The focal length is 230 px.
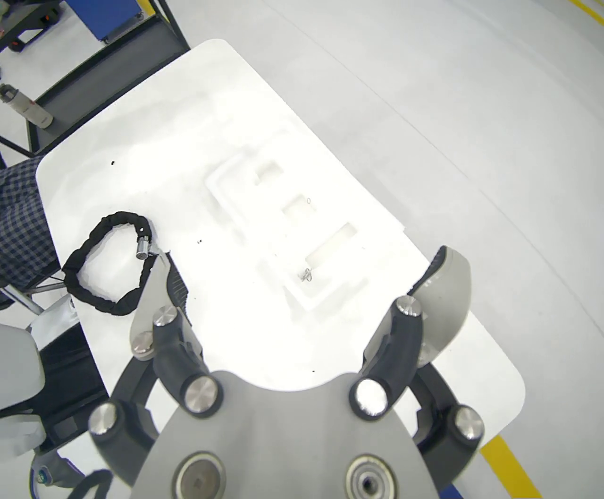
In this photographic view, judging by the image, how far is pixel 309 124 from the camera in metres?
1.205

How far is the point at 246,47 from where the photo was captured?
1.406m

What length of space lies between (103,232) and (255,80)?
0.461 m

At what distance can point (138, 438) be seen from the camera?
0.062 meters

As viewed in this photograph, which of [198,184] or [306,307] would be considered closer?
[306,307]

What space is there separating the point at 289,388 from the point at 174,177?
1.485ft

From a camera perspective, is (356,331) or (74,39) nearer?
(356,331)

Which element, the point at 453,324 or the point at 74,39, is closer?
the point at 453,324

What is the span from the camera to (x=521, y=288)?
2.826ft

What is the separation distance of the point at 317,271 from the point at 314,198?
0.126m

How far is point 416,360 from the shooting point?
6.8cm

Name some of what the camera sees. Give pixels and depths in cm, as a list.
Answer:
- lock (93, 273): 44.0 cm
- foam tray (235, 188): 41.0 cm
- dark metal cart (93, 71): 91.6 cm
- key (305, 275): 35.9 cm

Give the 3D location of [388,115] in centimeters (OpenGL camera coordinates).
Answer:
(49.3, 66.1, -115.2)

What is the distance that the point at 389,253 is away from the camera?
1.252ft

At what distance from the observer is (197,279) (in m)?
0.414

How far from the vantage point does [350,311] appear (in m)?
0.371

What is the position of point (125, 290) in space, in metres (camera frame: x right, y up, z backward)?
(-0.325, -0.094, -0.424)

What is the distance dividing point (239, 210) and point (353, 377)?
366 mm
